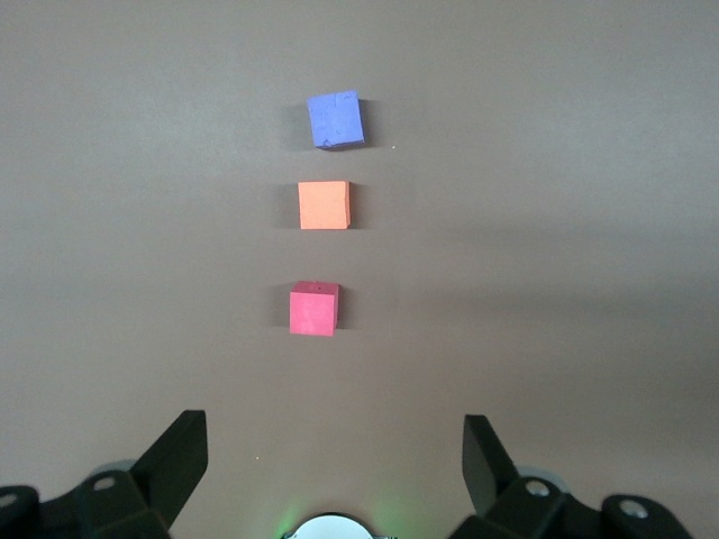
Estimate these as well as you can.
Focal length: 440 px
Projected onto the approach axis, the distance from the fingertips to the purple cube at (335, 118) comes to 0.388 m.
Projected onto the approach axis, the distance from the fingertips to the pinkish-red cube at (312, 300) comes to 0.420 m.
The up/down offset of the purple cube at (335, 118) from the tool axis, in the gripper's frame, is 0.220 m up.
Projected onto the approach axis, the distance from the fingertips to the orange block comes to 0.396 m.
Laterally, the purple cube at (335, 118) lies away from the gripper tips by 0.024 m left.
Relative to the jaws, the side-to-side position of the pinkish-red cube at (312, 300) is 0.057 m left.
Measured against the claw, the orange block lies left.
